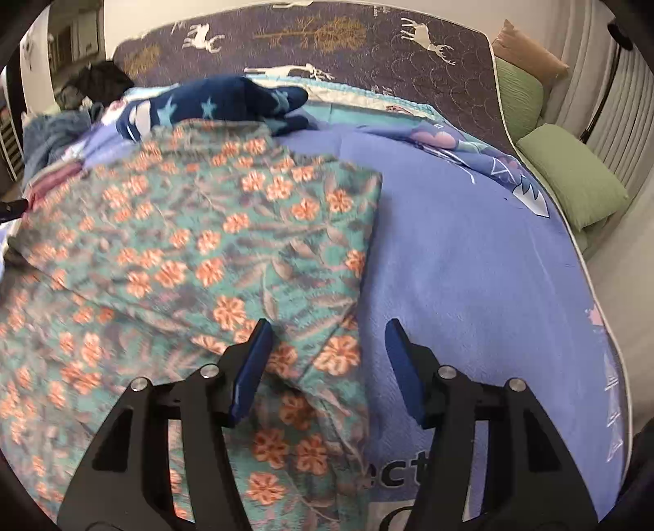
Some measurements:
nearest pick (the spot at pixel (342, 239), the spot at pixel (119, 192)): the spot at pixel (342, 239)
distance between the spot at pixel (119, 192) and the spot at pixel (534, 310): 0.412 meters
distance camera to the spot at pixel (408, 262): 0.166 meters
